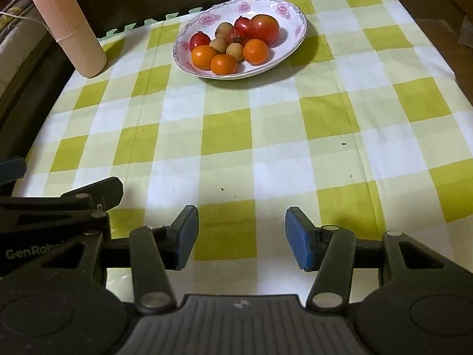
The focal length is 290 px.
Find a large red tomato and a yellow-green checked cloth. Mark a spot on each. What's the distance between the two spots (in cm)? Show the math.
Large red tomato: at (263, 26), depth: about 35.5 cm
Yellow-green checked cloth: at (361, 132), depth: about 28.4 cm
Offset in the image plane: about 16.8 cm
Depth offset = 35.5 - 28.4 = 7.1 cm
Distance = sqrt(offset in the image plane^2 + depth offset^2) = sqrt(16.8^2 + 7.1^2) = 18.2 cm
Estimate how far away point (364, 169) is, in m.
0.261
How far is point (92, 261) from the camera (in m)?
0.068
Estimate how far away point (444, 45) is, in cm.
73.4
